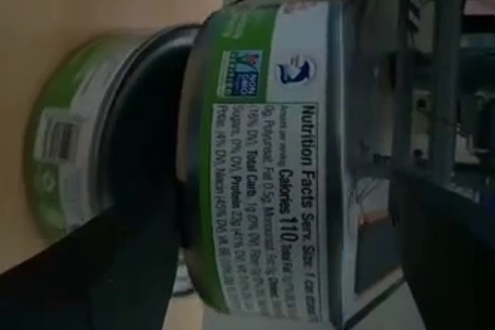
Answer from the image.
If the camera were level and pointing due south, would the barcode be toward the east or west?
east

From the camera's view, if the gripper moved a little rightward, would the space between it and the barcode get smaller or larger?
larger

